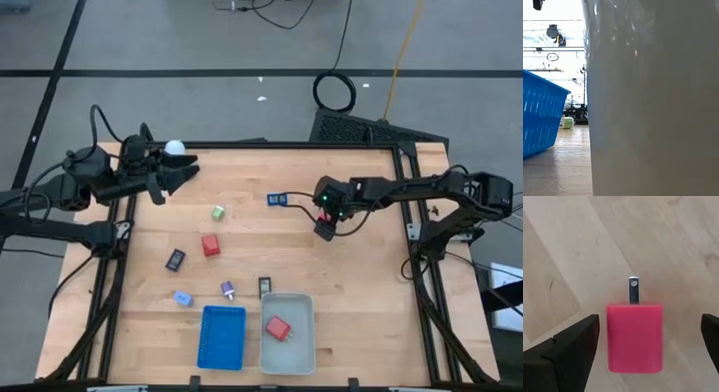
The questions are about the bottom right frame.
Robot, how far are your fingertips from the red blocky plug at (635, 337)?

The red blocky plug at (635, 337) is 0.014 metres away.

